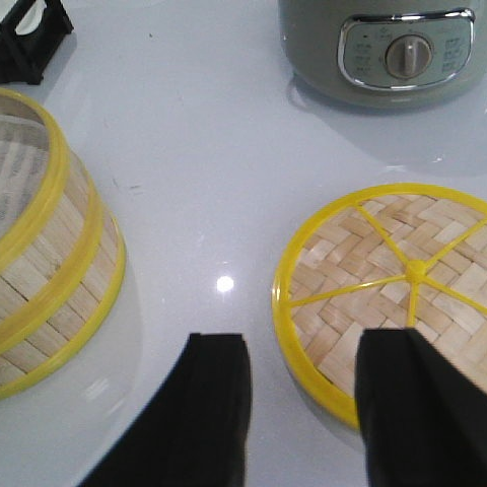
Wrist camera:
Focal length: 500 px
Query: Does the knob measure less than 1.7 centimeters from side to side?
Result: no
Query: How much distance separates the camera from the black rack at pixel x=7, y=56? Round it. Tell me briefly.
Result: The black rack at pixel x=7, y=56 sits about 61 centimeters away.
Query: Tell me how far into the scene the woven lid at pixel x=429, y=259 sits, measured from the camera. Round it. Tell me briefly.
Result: It's about 38 centimeters away.
